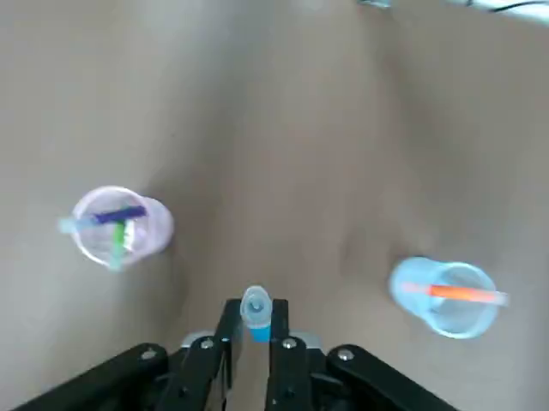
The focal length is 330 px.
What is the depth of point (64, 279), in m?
0.461
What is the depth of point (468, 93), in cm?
51.5
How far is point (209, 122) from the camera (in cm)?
48.5
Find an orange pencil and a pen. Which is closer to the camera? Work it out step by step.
Orange pencil: pixel (455, 294), depth ≈ 41.4 cm
Pen: pixel (256, 309), depth ≈ 15.1 cm
Depths: 15.1 < 41.4
Answer: pen
